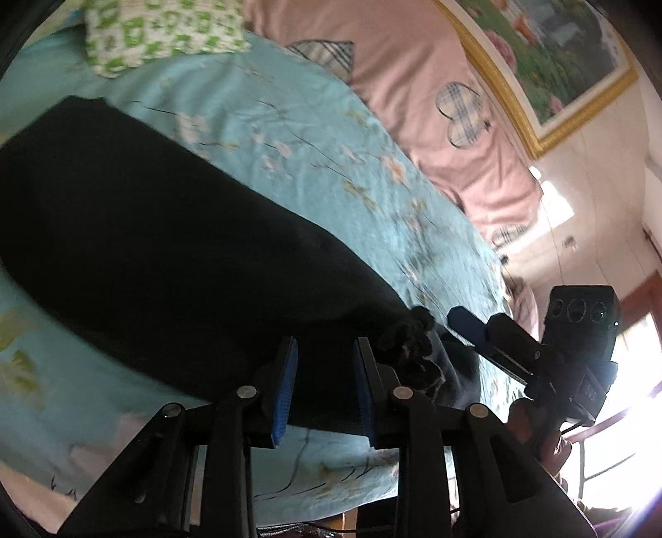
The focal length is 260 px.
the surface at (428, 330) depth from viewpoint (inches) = 8.1
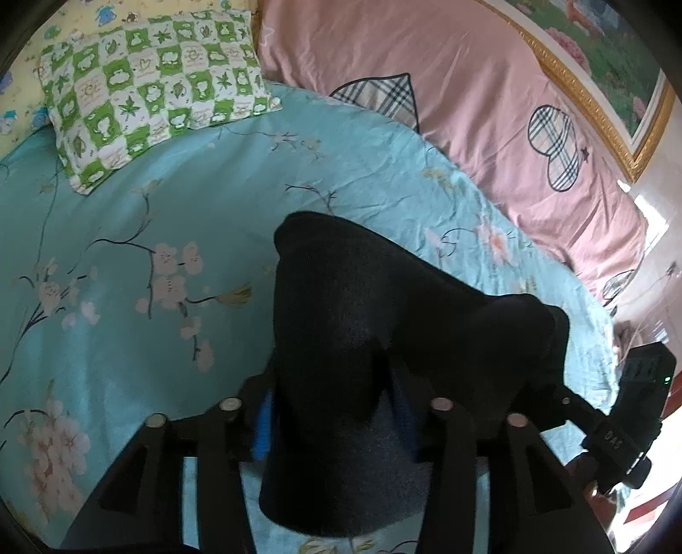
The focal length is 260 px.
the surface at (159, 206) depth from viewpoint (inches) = 7.7
